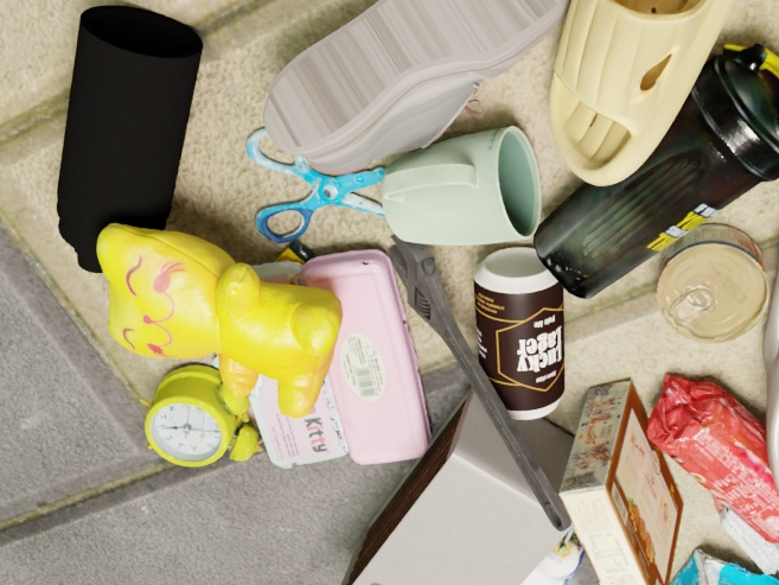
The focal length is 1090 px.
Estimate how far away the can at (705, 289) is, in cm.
85.2
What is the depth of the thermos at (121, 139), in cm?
84.3
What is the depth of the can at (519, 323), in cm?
88.3
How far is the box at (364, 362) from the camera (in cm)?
93.3
